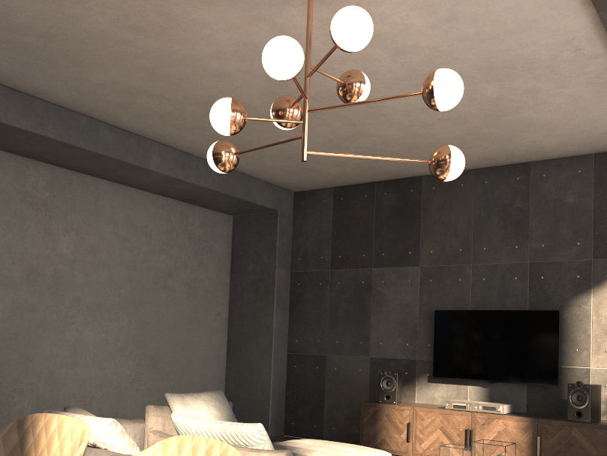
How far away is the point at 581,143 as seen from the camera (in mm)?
6261

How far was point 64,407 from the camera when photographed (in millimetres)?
3719

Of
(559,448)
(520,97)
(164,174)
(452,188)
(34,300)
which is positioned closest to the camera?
(520,97)

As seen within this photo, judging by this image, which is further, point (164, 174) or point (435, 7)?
point (164, 174)

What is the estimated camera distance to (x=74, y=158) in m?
6.22

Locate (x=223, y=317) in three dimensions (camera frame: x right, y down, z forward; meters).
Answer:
(-1.02, 1.13, 8.31)

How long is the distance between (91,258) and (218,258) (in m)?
1.95

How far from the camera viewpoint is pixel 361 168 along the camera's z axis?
733 cm

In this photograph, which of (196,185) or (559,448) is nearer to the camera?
(559,448)

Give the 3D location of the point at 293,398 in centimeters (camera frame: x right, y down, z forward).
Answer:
(-12, 209, 796)

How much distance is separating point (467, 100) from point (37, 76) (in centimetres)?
330

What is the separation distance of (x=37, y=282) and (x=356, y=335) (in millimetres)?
3533

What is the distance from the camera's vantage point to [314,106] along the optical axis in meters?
5.55

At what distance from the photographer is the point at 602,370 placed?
6098mm

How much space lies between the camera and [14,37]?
4497 millimetres

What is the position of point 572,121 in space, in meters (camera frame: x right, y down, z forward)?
(2.23, -0.87, 5.70)

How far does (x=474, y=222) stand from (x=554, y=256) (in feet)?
2.96

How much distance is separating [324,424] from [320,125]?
361cm

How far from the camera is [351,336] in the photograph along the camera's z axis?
25.1 feet

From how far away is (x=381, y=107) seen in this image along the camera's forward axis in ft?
18.2

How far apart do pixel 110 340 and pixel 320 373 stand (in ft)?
8.22

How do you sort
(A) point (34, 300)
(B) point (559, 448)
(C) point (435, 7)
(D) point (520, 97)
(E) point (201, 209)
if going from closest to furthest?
(C) point (435, 7)
(D) point (520, 97)
(B) point (559, 448)
(A) point (34, 300)
(E) point (201, 209)
